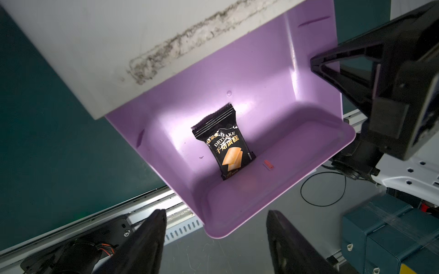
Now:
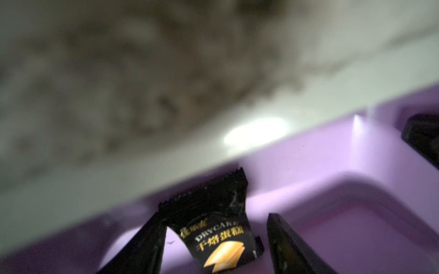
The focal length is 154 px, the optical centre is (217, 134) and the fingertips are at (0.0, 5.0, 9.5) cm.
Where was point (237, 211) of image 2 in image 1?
[233, 127]
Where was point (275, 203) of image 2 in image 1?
[255, 130]
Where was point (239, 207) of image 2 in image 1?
[233, 125]
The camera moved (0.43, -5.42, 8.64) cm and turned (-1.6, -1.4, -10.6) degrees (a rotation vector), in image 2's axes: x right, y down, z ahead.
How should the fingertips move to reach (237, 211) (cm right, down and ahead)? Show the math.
In image 1: (233, 127)
Lens distortion: small
Without the rotation = (233, 127) rotated by (1.6, 1.4, 10.6) degrees = (238, 126)
Shift in y = 126 − 211 = -85 px
Pixels from centre = 126 − 134 = -8 px
Depth = (focal length × move down − pixels from centre × move ahead) ÷ shift = (154 × (-5.42) − (-8) × 8.64) ÷ (-85) = (-834.68 − (-69.12)) ÷ (-85) = -765.56 ÷ (-85) = 9.0 cm
Right of the camera ≈ 1.2 cm
Down from the camera ≈ 4.3 cm
From the fingertips = (right, down, depth) − fingertips = (1.2, 4.3, 9.0) − (0.0, 5.0, 9.5) = (1.2, -0.7, -0.5) cm
Between the fingers? yes
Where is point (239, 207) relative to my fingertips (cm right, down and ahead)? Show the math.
In image 1: (233, 125)
Lens distortion: small
Without the rotation = (233, 125) rotated by (1.6, 1.4, 10.6) degrees = (239, 124)
Shift in y = 124 − 207 = -83 px
Pixels from centre = 124 − 134 = -10 px
Depth = (focal length × move down − pixels from centre × move ahead) ÷ shift = (154 × (-5.42) − (-10) × 8.64) ÷ (-83) = (-834.68 − (-86.4)) ÷ (-83) = -748.28 ÷ (-83) = 9.0 cm
Right of the camera ≈ 1.3 cm
Down from the camera ≈ 4.1 cm
From the fingertips = (right, down, depth) − fingertips = (1.3, 4.1, 9.0) − (0.0, 5.0, 9.5) = (1.3, -0.9, -0.5) cm
Between the fingers? maybe
